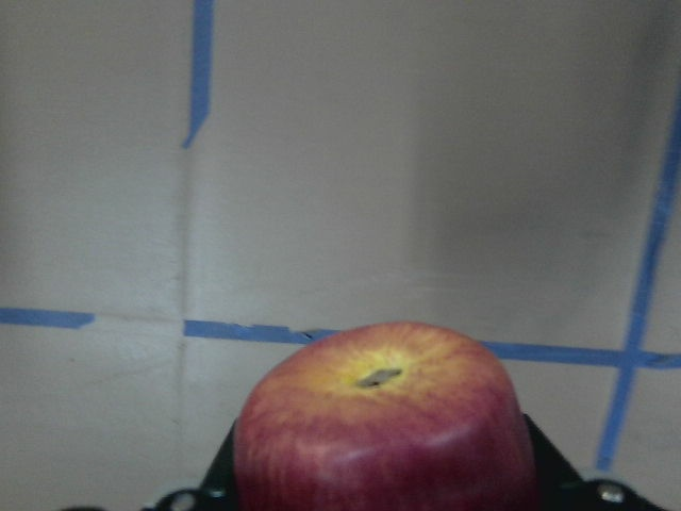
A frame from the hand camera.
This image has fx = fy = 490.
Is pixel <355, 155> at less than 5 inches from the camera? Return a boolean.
false
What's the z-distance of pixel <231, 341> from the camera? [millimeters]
278 millimeters
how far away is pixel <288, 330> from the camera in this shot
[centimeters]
27.5 centimeters
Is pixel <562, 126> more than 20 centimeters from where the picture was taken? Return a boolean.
true
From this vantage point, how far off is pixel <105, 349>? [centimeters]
28.1 centimeters
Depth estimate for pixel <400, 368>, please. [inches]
5.5 inches
